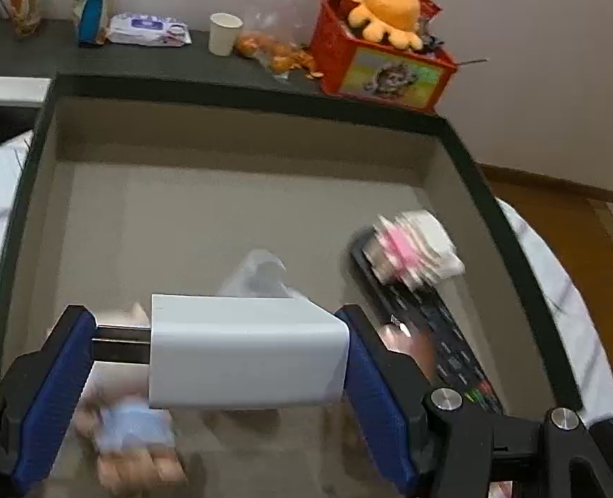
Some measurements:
The dark-rimmed pink box seen at column 515, row 240 and the spot at pixel column 440, row 337 are 3.1 inches apart.
When the dark-rimmed pink box seen at column 515, row 240 and the spot at pixel column 174, row 50 are compared by camera distance, the farther is the spot at pixel column 174, row 50.
The spot at pixel column 245, row 379 lies at roughly 4.2 inches from the camera.
In camera coordinates, the spot at pixel column 255, row 457 has a depth of 7.3 inches.
As for the spot at pixel column 440, row 337 and the white plug charger seen at column 245, row 351, the farther away is the spot at pixel column 440, row 337.
